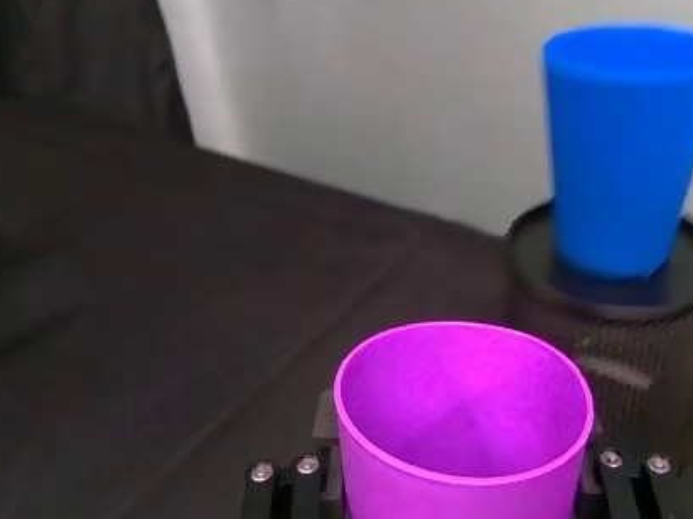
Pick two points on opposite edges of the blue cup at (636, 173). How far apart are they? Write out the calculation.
Real span ≈ 9.5 cm
Edges: (636, 26), (636, 277)
Apparent span = 277 − 26 = 251 px
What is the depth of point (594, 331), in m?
0.235
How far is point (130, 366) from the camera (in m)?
0.360
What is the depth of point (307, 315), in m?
0.390
